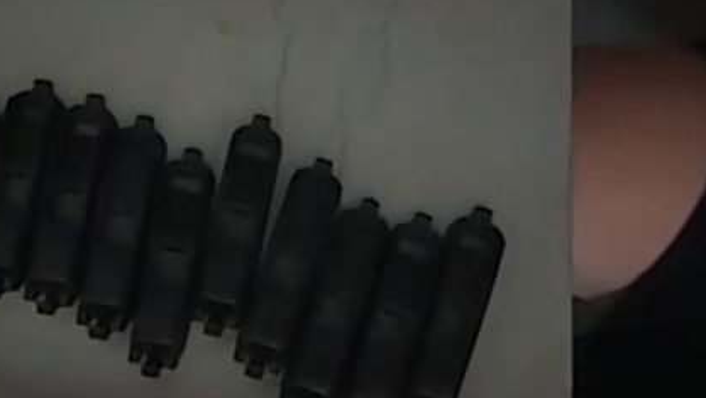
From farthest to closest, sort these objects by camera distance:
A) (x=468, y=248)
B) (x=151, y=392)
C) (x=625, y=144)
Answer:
(x=625, y=144), (x=468, y=248), (x=151, y=392)

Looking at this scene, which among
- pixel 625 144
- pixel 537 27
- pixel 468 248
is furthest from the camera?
pixel 625 144

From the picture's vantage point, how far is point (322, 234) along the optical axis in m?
0.32

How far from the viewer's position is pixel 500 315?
32.8cm

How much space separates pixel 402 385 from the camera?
305 mm

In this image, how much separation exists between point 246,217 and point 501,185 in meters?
0.09

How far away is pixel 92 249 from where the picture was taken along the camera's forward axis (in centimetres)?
30.3

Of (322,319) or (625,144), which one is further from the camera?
(625,144)

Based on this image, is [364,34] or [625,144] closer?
[364,34]

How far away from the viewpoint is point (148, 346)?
29.8cm

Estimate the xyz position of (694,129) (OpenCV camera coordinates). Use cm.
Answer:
(15.3, -3.1, 46.3)

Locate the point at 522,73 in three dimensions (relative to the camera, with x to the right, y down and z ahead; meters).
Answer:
(0.060, -0.045, 0.363)

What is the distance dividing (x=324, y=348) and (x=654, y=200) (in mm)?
213

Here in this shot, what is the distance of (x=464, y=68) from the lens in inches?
14.25

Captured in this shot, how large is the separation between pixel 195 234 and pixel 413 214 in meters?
0.07

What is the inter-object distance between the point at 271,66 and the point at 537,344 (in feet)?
0.43

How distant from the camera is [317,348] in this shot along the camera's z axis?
12.00 inches

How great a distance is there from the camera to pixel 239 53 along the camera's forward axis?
342mm

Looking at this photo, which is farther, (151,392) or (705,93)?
(705,93)

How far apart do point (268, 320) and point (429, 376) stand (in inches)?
2.09

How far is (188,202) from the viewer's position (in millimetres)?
317

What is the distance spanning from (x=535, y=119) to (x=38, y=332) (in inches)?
7.38

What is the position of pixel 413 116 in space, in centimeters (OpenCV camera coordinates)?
(2.1, -2.9, 34.9)
